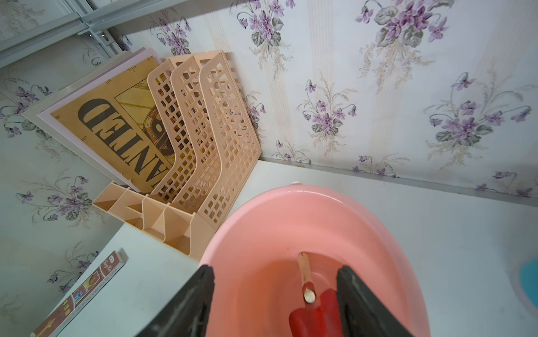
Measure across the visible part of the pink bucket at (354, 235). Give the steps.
Actual size ≈ 20.7 cm
Edge pixels: (200, 260), (408, 260)
Size in pixels = 408 - 200 = 208 px
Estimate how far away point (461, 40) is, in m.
0.25
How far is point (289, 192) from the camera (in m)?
0.25
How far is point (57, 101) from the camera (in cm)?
32.1
